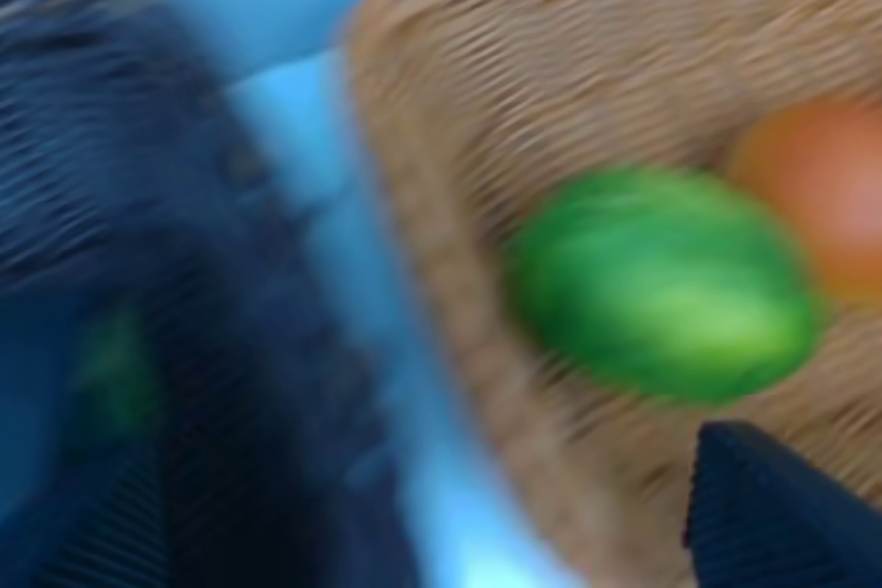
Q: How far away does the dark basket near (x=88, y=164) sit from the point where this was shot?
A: Somewhere near 11.0in.
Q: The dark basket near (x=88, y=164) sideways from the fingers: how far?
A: Roughly 3.9in left.
